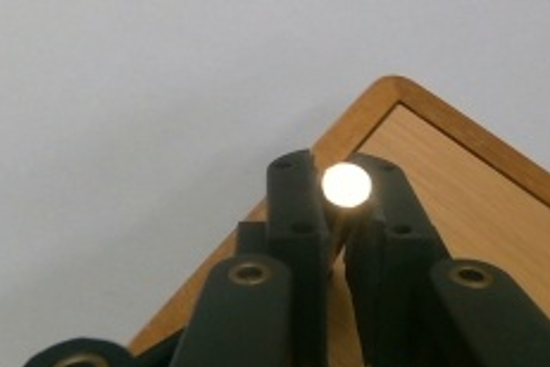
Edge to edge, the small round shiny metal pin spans 1.0 cm.
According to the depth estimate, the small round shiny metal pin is 10.5 cm from the camera.
